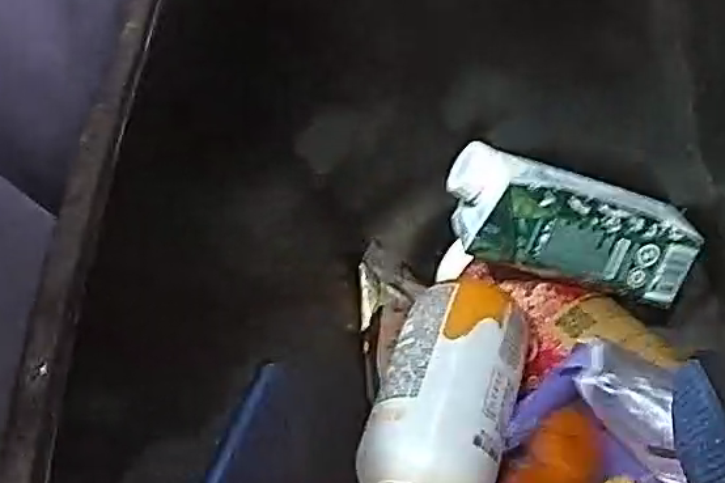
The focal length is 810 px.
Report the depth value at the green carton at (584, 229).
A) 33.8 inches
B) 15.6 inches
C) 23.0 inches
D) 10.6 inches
B
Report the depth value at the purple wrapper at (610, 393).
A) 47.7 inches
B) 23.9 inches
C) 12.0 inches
C
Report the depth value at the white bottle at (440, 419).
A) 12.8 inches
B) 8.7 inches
A
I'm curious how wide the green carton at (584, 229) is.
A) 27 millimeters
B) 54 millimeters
B
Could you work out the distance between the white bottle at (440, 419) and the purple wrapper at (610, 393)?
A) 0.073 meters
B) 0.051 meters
A
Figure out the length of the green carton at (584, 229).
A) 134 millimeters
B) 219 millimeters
A
